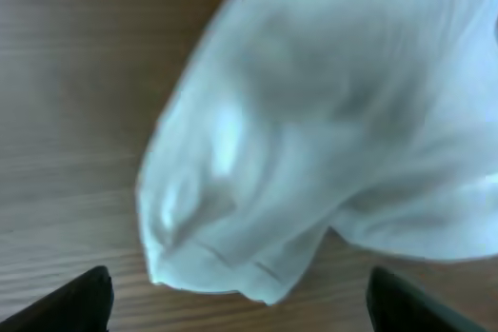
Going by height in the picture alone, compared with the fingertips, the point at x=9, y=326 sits lower.
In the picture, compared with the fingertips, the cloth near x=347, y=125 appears higher.
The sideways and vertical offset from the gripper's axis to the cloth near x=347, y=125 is 6cm to the right and 2cm up.
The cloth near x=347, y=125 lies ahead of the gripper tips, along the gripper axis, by 9cm.
